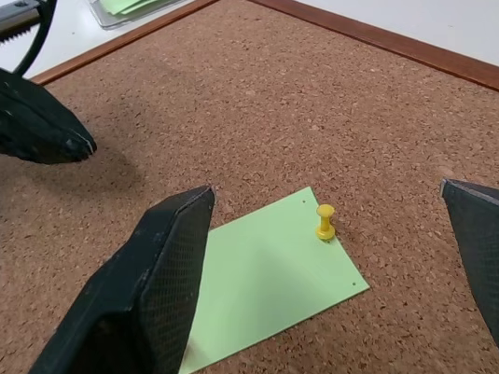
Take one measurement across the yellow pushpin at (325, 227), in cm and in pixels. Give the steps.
Physical size: about 1.4 cm
Edge pixels: (325, 204), (325, 240)
Size in pixels = 240 - 204 = 36 px
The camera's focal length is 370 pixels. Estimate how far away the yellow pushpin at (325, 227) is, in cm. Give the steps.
Depth = focal length * physical size / size in pixels = 370 * 1.4 / 36 = 14.4 cm
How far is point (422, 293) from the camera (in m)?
0.125
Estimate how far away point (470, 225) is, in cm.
8.8
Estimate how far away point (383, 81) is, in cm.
21.1
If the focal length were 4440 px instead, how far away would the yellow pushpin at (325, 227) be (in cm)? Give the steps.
Depth = focal length * physical size / size in pixels = 4440 * 1.4 / 36 = 172.7 cm
